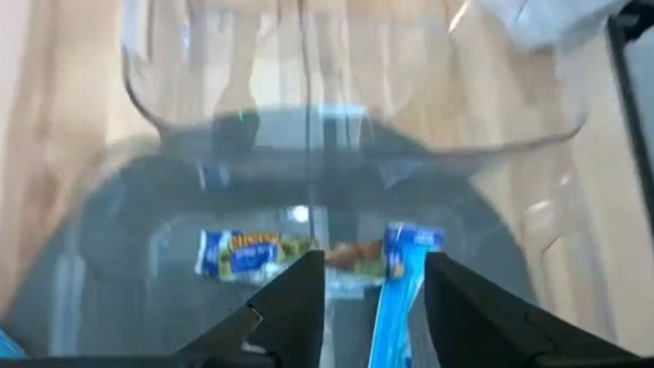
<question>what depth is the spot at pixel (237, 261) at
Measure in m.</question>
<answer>Its depth is about 0.255m.</answer>
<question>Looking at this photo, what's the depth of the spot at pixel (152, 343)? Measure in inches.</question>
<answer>The camera is 10.0in from the spot at pixel (152, 343).</answer>
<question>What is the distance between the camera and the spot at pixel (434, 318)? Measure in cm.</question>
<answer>I'd estimate 9.4cm.</answer>
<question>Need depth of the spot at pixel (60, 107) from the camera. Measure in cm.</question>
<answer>Looks like 28.2cm.</answer>
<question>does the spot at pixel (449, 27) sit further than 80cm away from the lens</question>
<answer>No</answer>
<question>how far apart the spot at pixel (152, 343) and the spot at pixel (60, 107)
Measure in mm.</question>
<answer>168mm</answer>
